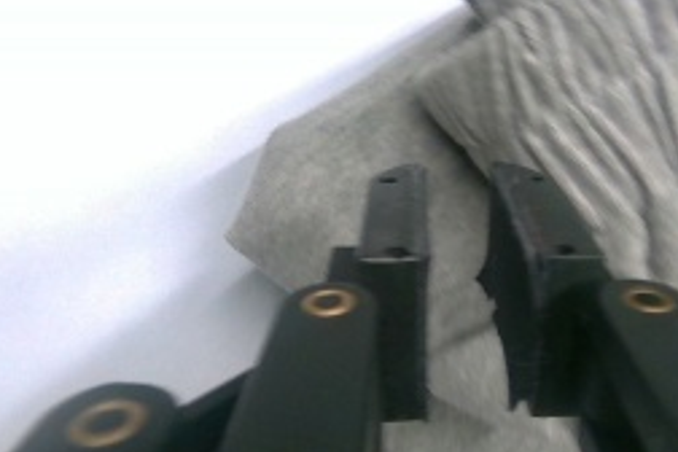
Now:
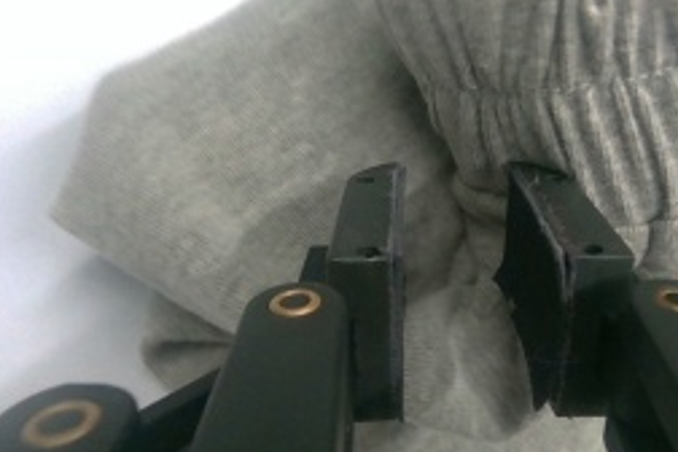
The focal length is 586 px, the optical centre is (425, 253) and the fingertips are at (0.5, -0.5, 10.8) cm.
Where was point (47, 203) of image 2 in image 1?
[224, 228]
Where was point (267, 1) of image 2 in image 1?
[395, 68]
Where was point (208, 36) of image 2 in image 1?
[349, 98]
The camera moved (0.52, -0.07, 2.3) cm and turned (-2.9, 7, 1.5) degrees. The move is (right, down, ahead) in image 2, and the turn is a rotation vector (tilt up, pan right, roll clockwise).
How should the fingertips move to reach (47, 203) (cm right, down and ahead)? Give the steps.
In image 1: (224, 228)
Lens distortion: small
Without the rotation = (224, 228) rotated by (2.9, -7, -1.5) degrees = (138, 203)
Parallax in x = 138 - 47 = 91 px
Pixels from centre = 138 - 425 = -287 px
Depth = (focal length * move right - pixels from centre * move ahead) / parallax = (586 * 0.52 - (-287) * 2.3) / 91 = (304.72 - (-660.1)) / 91 = 964.82 / 91 = 10.6 cm
Right of the camera = (x - centre x) * depth / focal length = (47 - 425) * 10.6 / 586 = -6.8 cm
Down from the camera = (y - centre y) * depth / focal length = (203 - 253) * 10.6 / 586 = -0.9 cm
From the fingertips = (right, down, depth) - fingertips = (-6.8, -0.9, 10.6) - (0.5, -0.5, 10.8) = (-7.3, -0.4, -0.2) cm
If I closed now, would that point be between the fingertips? no
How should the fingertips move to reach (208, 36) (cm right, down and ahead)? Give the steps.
In image 1: (349, 98)
Lens distortion: small
Without the rotation = (349, 98) rotated by (2.9, -7, -1.5) degrees = (268, 65)
Parallax in x = 268 - 208 = 60 px
Pixels from centre = 268 - 425 = -157 px
Depth = (focal length * move right - pixels from centre * move ahead) / parallax = (586 * 0.52 - (-157) * 2.3) / 60 = (304.72 - (-361.1)) / 60 = 665.82 / 60 = 11.1 cm
Right of the camera = (x - centre x) * depth / focal length = (208 - 425) * 11.1 / 586 = -4.1 cm
Down from the camera = (y - centre y) * depth / focal length = (36 - 253) * 11.1 / 586 = -4.1 cm
From the fingertips = (right, down, depth) - fingertips = (-4.1, -4.1, 11.1) - (0.5, -0.5, 10.8) = (-4.6, -3.6, 0.3) cm
If I closed now, would that point be between the fingertips? no
